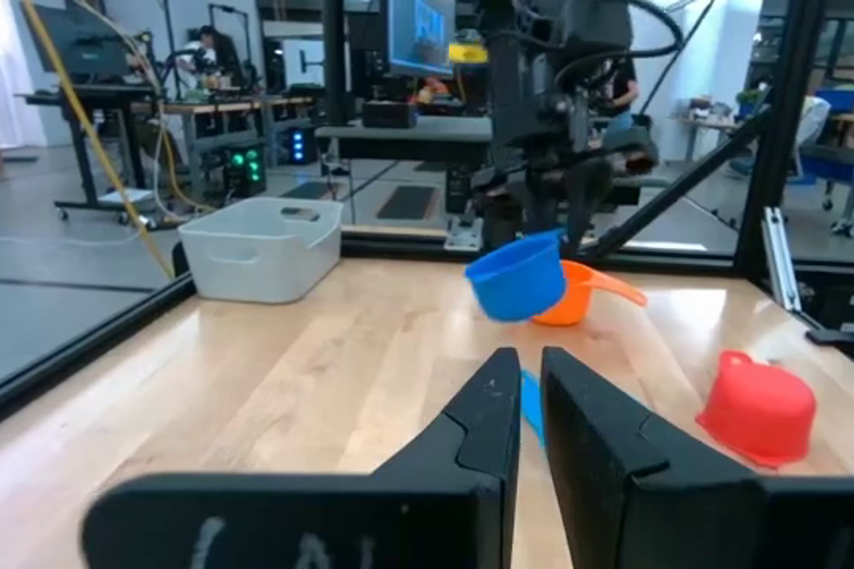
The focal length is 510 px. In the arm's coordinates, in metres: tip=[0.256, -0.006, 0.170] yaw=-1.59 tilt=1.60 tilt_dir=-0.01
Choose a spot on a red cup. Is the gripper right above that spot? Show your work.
Red cup: pixel (756, 418)
Where the gripper would land: below the picture
Offset right in the picture ≈ 0.190 m
Offset up in the picture ≈ 0.218 m
Picture right, in the arm's axes = (cos(yaw), sin(yaw)) = (cos(-1.59), sin(-1.59)) = (-0.019, -1.000)
Picture up, in the arm's axes = (-sin(yaw), cos(yaw)) = (1.000, -0.019)
Move = offset right × picture right + offset up × picture up = 0.190 × (-0.019, -1.000) + 0.218 × (1.000, -0.019) = (0.214, -0.194) m
Target = tip + move = (0.256, -0.006) + (0.214, -0.194) = (0.470, -0.200) m
Distance to move = √(0.214² + (-0.194)²) = 0.289 m
Lined up (within 0.02 m)? 0.289 ≥ 0.02, so no
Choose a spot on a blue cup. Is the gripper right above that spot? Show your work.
Blue cup: pixel (517, 278)
Where the gripper would land: below the picture
Offset right in the picture ≈ 0.020 m
Offset up in the picture ≈ 0.281 m
Picture right, in the arm's axes = (cos(yaw), sin(yaw)) = (cos(-1.59), sin(-1.59)) = (-0.019, -1.000)
Picture up, in the arm's axes = (-sin(yaw), cos(yaw)) = (1.000, -0.019)
Move = offset right × picture right + offset up × picture up = 0.020 × (-0.019, -1.000) + 0.281 × (1.000, -0.019) = (0.281, -0.025) m
Target = tip + move = (0.256, -0.006) + (0.281, -0.025) = (0.537, -0.031) m
Distance to move = √(0.281² + (-0.025)²) = 0.282 m
Lined up (within 0.02 m)? 0.282 ≥ 0.02, so no
